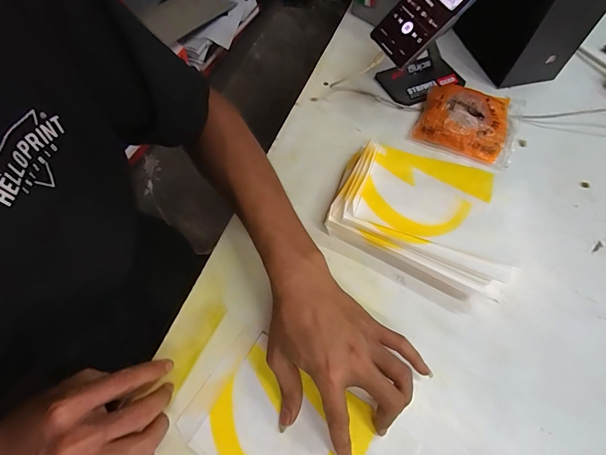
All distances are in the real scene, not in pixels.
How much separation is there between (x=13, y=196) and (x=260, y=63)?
1.702 metres

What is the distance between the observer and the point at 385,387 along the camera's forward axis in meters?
0.283

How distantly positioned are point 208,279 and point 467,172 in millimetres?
335

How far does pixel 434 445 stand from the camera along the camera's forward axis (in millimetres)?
316

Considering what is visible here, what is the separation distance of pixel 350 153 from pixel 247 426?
0.353 meters

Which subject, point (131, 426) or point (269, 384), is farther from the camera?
point (269, 384)

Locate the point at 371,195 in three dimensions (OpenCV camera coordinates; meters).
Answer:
(0.079, -0.038, 0.399)

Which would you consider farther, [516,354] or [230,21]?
[230,21]

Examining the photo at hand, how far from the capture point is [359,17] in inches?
25.56

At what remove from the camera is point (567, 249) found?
416 mm

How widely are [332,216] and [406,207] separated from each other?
0.278 feet

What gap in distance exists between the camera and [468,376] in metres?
0.348

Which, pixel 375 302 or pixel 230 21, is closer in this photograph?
pixel 375 302

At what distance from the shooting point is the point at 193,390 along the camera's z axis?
1.079ft

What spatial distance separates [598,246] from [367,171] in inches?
11.72

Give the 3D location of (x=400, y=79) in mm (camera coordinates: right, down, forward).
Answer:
(158, -240, 557)

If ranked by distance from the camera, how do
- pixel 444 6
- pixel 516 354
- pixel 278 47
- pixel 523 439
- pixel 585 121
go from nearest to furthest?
pixel 523 439, pixel 516 354, pixel 444 6, pixel 585 121, pixel 278 47

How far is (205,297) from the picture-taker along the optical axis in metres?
0.378

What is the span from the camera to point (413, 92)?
0.542 m

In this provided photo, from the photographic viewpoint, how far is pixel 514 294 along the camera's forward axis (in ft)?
1.258

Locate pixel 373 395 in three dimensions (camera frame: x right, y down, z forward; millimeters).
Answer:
(59, 139, 285)

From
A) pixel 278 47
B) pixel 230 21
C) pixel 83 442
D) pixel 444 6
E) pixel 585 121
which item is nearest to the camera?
pixel 83 442
